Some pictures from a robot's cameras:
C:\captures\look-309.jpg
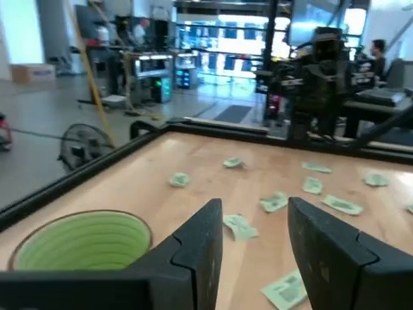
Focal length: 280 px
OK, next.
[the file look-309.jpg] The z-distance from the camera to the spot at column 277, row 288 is 11.3 inches.
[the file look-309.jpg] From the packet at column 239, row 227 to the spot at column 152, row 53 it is 206.2 inches.
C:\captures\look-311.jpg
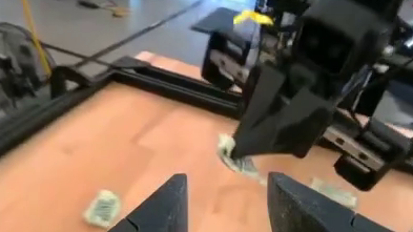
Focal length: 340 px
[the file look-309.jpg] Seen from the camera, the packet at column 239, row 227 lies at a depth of 15.2 inches.
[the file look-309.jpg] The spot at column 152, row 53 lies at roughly 202.4 inches from the camera.
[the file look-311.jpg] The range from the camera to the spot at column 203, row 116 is 23.0 inches.
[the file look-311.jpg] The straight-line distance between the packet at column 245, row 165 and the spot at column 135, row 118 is 12.8 inches.
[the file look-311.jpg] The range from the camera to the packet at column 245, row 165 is 9.7 inches.
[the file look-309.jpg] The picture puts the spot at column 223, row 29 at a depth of 206.5 inches.
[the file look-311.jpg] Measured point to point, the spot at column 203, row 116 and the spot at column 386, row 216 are 12.1 inches apart.
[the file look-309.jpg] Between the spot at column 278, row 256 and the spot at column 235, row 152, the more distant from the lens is the spot at column 235, row 152.
